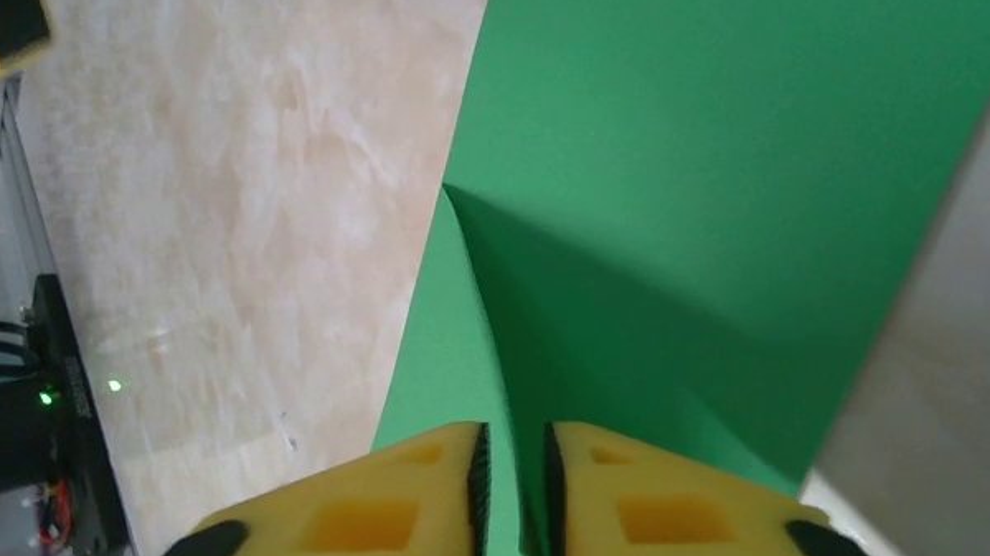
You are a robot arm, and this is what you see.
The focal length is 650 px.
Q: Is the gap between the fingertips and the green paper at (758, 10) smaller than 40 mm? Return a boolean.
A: False
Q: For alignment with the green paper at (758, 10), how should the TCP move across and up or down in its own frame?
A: Right: 38 mm / up: 56 mm
